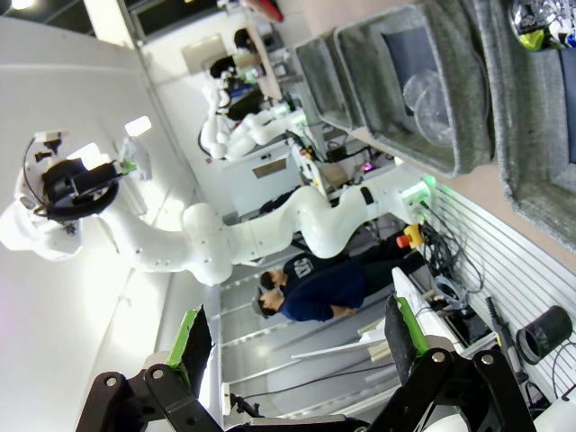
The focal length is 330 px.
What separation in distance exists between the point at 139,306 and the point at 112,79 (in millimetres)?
3105

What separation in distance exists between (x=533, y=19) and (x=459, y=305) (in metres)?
0.999

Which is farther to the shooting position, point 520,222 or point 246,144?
point 246,144

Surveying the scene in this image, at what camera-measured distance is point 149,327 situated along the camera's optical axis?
2683mm

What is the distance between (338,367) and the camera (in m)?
3.486

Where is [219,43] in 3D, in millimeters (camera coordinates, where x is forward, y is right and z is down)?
(5278, -1216, -3307)

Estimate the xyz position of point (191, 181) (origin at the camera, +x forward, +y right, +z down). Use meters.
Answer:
(5.773, -1.720, -0.794)

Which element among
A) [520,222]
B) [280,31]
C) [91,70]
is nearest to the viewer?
[520,222]

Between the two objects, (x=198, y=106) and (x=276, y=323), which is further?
(x=198, y=106)

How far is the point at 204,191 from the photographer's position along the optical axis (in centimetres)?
620.7

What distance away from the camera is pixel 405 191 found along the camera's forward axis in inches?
35.65

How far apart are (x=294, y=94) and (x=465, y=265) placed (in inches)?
74.64

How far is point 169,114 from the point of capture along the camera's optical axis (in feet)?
18.673

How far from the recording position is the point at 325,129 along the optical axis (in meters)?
2.313

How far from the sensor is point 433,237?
3.099ft

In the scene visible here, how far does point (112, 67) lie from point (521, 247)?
16.221 feet

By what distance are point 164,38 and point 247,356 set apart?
560.9 centimetres

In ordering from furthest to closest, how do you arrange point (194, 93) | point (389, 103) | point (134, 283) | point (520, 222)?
point (194, 93), point (134, 283), point (389, 103), point (520, 222)

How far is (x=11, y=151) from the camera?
1616 mm

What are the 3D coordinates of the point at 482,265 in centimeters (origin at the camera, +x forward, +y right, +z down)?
(74.7, 51.5, 10.7)

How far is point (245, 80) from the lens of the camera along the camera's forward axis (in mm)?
2525

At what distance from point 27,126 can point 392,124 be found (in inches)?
100.46

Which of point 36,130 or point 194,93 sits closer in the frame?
point 36,130
